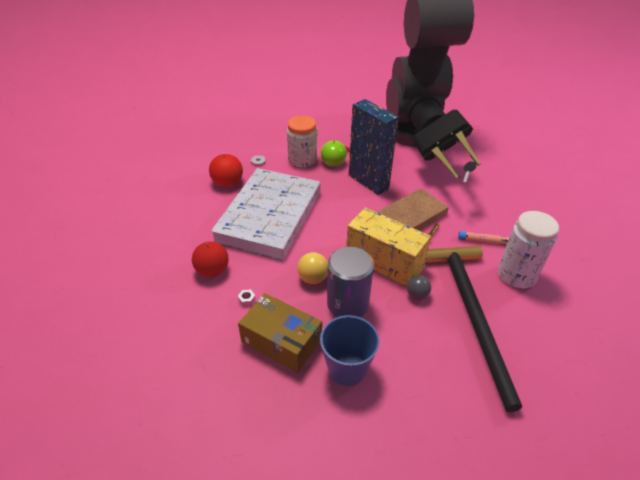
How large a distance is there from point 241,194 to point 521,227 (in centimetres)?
54.9

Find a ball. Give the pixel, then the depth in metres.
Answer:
[419,287], 0.847 metres

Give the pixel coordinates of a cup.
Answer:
(349, 348)

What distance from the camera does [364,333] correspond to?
2.475ft

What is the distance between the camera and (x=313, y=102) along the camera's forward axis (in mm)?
1382

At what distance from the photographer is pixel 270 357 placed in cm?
78.5

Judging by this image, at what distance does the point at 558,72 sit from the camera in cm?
152.8

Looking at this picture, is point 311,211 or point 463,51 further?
point 463,51

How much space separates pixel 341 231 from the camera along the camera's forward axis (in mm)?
1002

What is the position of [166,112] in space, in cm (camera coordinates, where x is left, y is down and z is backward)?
(41.6, -34.6, -133.7)

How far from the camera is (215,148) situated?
47.81 inches

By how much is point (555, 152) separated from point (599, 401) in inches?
26.67

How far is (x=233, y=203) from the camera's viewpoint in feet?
3.327

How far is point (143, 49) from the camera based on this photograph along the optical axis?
5.346ft

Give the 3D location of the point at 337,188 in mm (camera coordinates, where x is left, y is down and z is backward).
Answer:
(-39, -115, -1103)

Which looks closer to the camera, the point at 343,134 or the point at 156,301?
the point at 156,301

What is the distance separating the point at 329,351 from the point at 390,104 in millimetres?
693

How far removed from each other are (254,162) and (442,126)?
1.420 ft

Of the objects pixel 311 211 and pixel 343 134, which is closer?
pixel 311 211
